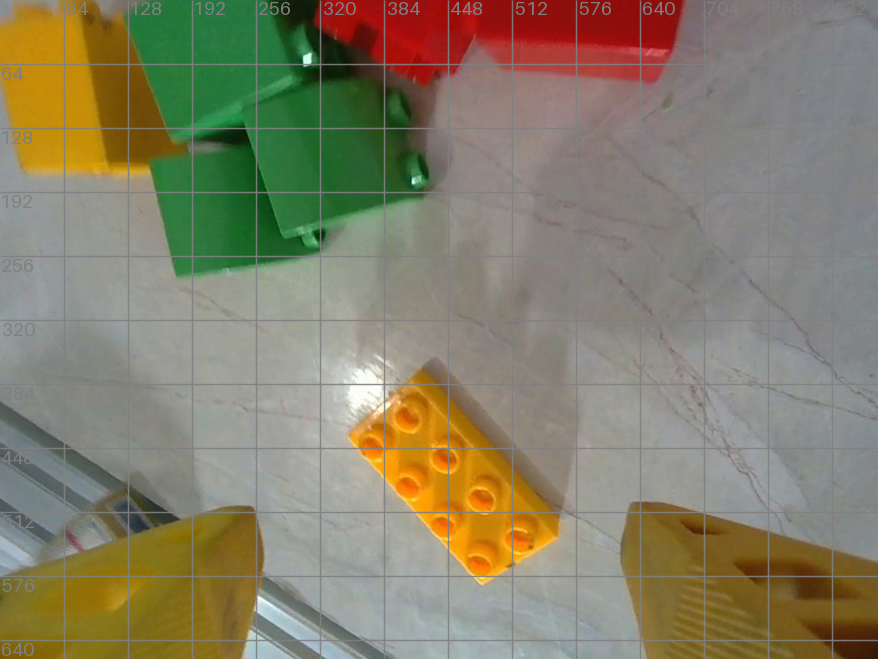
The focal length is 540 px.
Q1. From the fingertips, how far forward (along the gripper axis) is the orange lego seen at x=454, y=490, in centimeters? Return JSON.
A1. {"answer_cm": 5.7}

